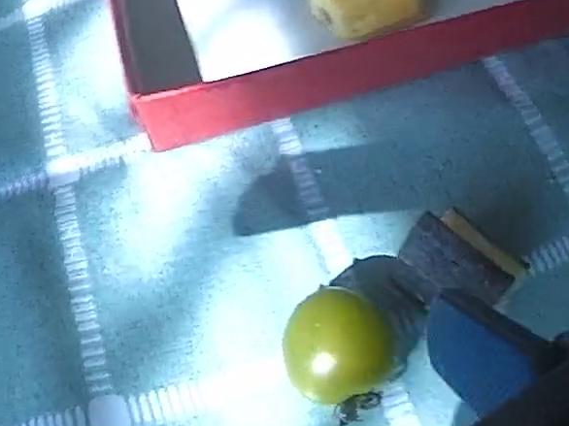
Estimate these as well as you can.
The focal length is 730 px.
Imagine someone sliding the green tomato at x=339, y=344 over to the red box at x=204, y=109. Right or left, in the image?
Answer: left
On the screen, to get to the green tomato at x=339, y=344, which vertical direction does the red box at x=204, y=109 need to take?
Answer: down
